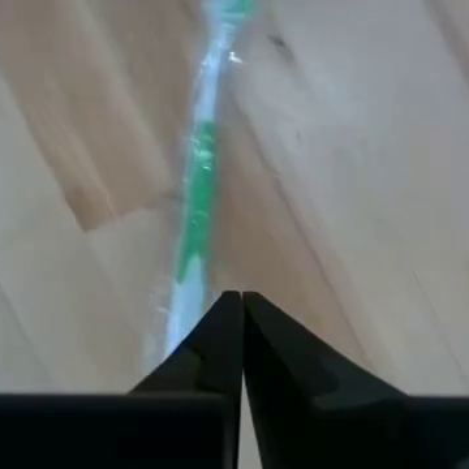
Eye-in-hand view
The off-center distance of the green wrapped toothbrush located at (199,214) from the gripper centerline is 11 millimeters to the left.
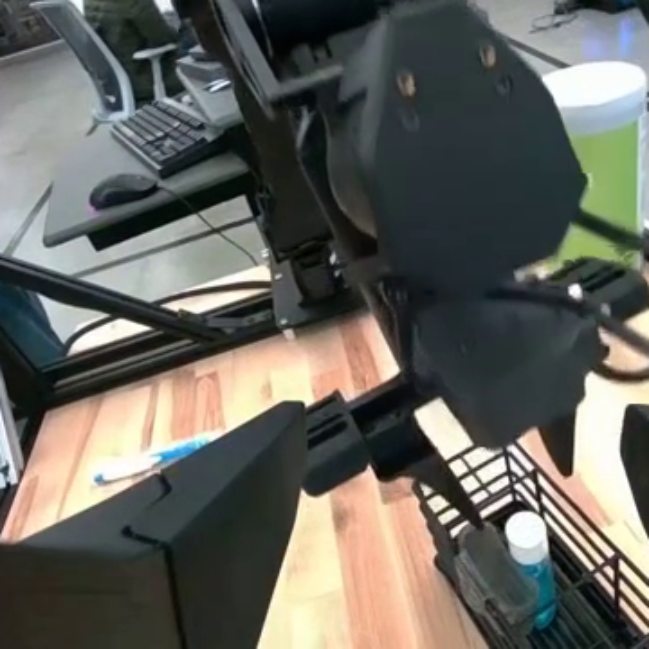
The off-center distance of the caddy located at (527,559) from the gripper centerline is 55 millimeters to the right.
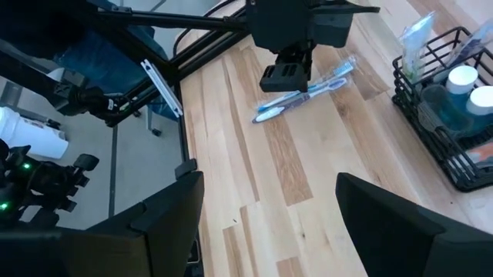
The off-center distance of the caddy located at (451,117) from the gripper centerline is 208 millimeters to the right.
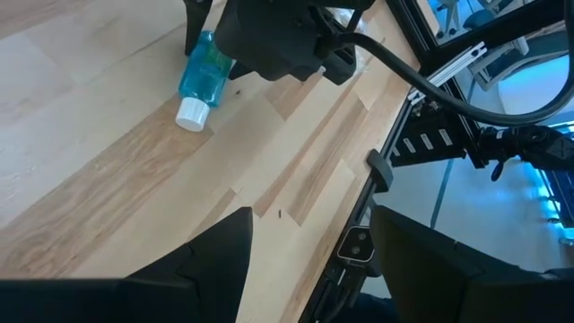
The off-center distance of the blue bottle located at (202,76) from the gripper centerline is 84 millimeters to the left.
